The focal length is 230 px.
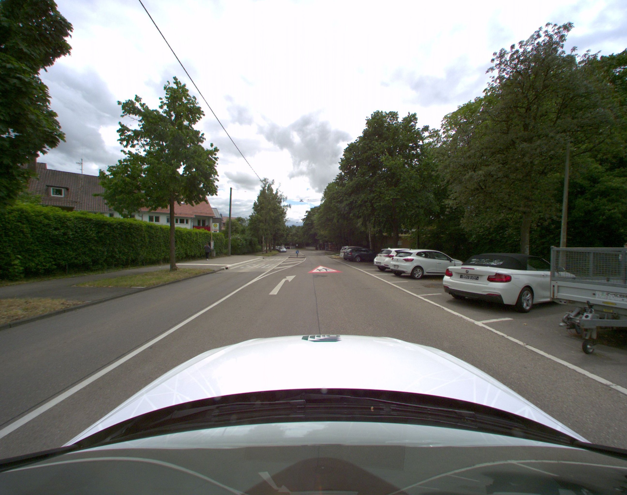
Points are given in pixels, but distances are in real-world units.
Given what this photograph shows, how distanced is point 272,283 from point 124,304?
482 cm

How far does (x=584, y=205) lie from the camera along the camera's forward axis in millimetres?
11581

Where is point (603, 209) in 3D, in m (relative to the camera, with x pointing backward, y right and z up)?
(-10.93, 13.30, 1.69)

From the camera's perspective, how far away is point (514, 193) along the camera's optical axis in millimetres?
9224

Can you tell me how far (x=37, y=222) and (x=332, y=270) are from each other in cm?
1348

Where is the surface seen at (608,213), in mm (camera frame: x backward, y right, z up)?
(-10571, 13075, 1448)

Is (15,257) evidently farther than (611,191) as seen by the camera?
No

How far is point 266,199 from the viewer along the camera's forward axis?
38617 mm

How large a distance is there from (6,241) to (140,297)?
19.2 feet

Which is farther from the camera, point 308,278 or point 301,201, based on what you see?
point 301,201

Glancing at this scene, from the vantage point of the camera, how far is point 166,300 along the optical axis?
680cm

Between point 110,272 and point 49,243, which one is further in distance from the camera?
point 110,272

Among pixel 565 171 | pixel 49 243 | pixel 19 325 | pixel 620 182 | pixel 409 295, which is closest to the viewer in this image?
pixel 19 325

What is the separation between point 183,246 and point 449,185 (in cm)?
2030

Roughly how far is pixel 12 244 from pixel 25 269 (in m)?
1.12

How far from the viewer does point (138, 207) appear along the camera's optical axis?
11449mm

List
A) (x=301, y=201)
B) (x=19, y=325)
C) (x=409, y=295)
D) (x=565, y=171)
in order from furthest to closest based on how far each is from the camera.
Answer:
1. (x=301, y=201)
2. (x=565, y=171)
3. (x=409, y=295)
4. (x=19, y=325)

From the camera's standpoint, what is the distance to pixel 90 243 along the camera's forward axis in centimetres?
1169

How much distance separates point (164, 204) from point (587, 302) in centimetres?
1451

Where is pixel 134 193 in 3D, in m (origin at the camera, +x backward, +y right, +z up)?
(-11.10, -8.65, 2.46)

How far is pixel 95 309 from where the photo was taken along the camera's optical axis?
604cm

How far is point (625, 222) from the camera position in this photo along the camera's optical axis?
1069 centimetres

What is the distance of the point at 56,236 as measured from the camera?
1006 cm
